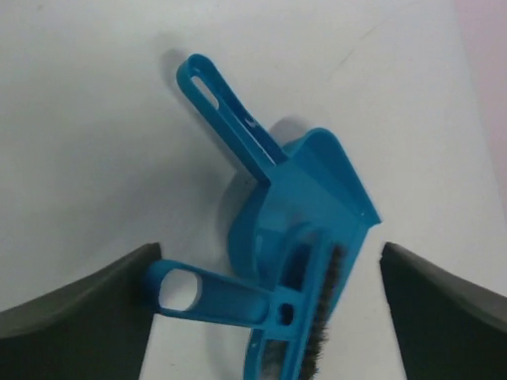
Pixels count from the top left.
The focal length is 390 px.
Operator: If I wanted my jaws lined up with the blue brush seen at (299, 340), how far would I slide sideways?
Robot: Right 0.6 inches.
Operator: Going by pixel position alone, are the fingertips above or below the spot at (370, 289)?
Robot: Above.
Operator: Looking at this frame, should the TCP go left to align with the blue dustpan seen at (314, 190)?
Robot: No.
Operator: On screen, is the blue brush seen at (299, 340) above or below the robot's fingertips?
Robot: Below.
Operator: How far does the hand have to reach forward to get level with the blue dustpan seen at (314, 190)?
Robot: 3.6 inches.
